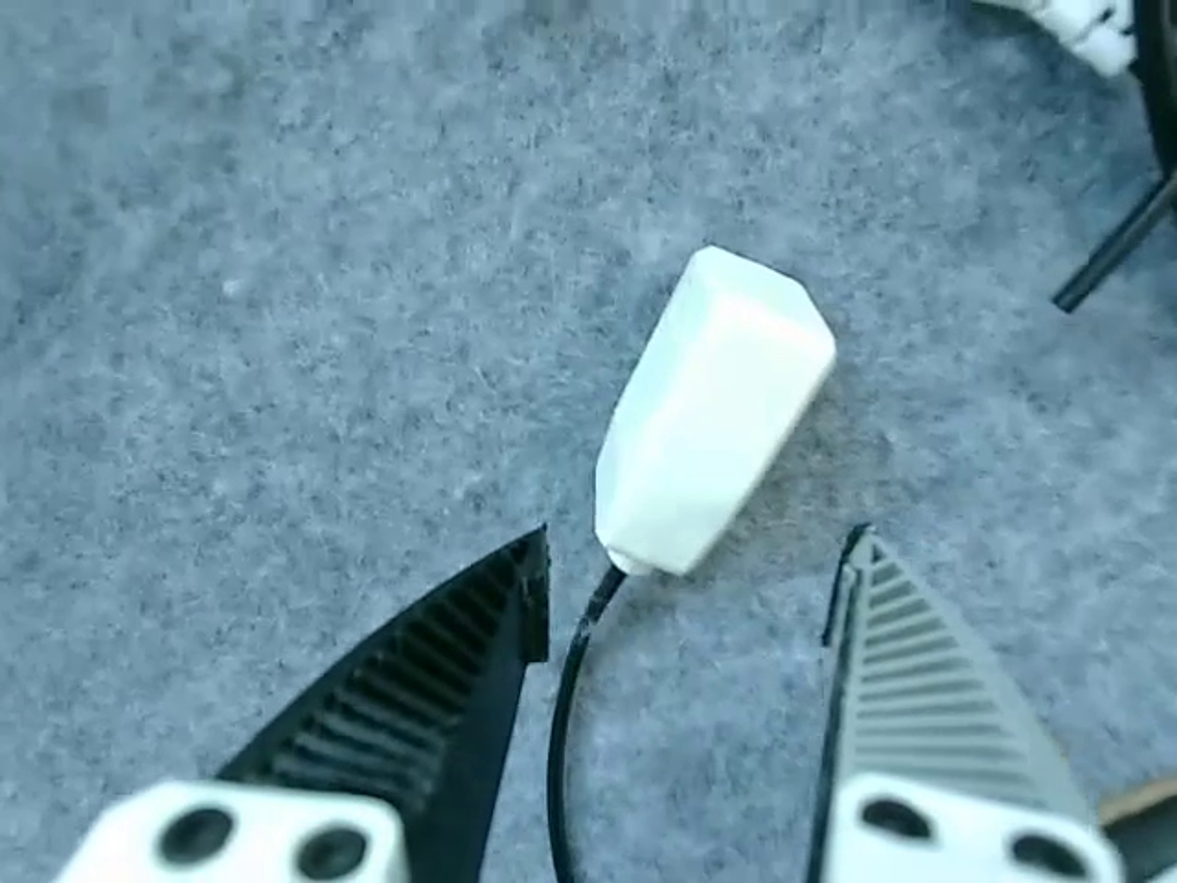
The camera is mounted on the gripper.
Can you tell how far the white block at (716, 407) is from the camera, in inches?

About 5.0 inches

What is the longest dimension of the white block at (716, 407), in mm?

About 59 millimetres

